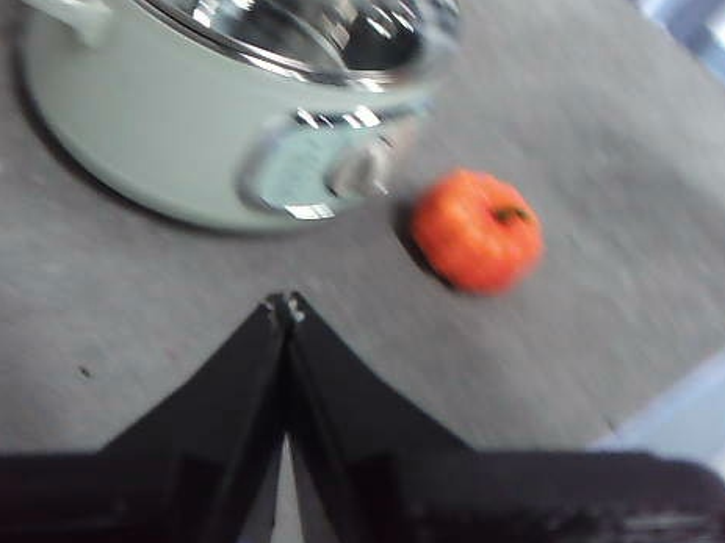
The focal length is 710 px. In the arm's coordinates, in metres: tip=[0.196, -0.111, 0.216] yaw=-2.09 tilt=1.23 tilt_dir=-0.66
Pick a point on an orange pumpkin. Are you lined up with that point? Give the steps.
Orange pumpkin: pixel (476, 230)
Where the gripper would land if lowered vertically: below the image
Error right in the image ~ 0.192 m
Error up in the image ~ 0.231 m
Image right, in the arm's axes = (cos(yaw), sin(yaw)) = (cos(-2.09), sin(-2.09)) = (-0.496, -0.868)
Image up, in the arm's axes = (-sin(yaw), cos(yaw)) = (0.868, -0.496)
Move = error right * image right + error up * image up = 0.192 * (-0.496, -0.868) + 0.231 * (0.868, -0.496) = (0.105, -0.281) m
Goal = tip + move = (0.196, -0.111) + (0.105, -0.281) = (0.301, -0.392) m
Distance to move = sqrt(0.105**2 + (-0.281)**2) = 0.300 m
Lined up (within 0.02 m)? 0.300 >= 0.02, so no
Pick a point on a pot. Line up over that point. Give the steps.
Pot: pixel (180, 35)
Where the gripper would land if lowered vertically: below the image
Error right in the image ~ -0.021 m
Error up in the image ~ 0.204 m
Image right, in the arm's axes = (cos(yaw), sin(yaw)) = (cos(-2.09), sin(-2.09)) = (-0.496, -0.868)
Image up, in the arm's axes = (-sin(yaw), cos(yaw)) = (0.868, -0.496)
Move = error right * image right + error up * image up = -0.021 * (-0.496, -0.868) + 0.204 * (0.868, -0.496) = (0.187, -0.083) m
Goal = tip + move = (0.196, -0.111) + (0.187, -0.083) = (0.383, -0.194) m
Distance to move = sqrt(0.187**2 + (-0.083)**2) = 0.205 m
Lined up before moving (within 0.02 m)? 0.205 >= 0.02, so no
